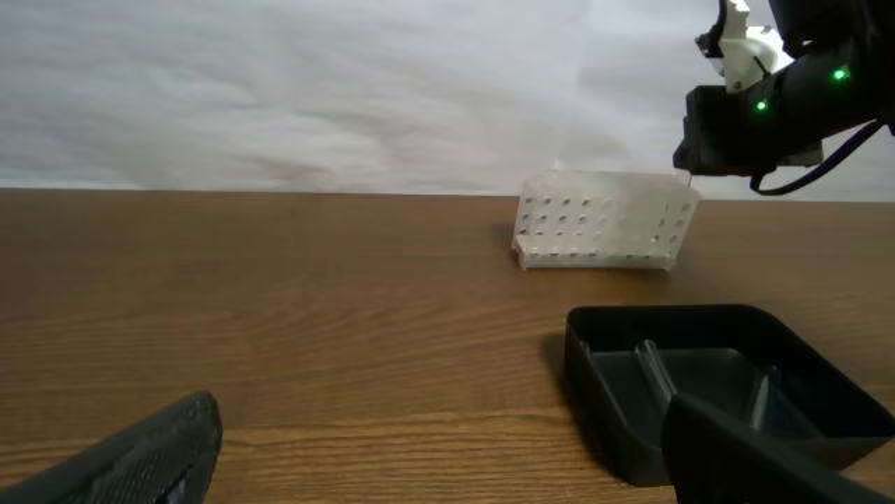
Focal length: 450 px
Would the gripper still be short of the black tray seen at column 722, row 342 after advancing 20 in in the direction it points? no
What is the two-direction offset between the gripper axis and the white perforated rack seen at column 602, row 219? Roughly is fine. 6 in to the right, 4 in down
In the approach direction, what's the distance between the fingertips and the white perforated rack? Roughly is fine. 15 in
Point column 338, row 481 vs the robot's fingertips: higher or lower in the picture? lower
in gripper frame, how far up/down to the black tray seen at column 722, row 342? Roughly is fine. 7 in down
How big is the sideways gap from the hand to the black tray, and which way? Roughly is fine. 9 in to the right
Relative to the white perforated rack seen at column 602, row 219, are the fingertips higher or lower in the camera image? lower
